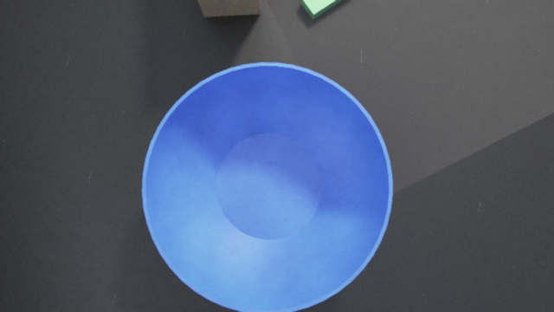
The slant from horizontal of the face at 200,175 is 44°.
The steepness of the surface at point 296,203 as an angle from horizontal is 0°.
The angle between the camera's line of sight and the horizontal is 84°.
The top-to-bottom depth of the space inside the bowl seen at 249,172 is 8 cm.
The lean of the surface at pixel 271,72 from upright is 16°.
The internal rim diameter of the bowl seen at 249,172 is 24 cm.
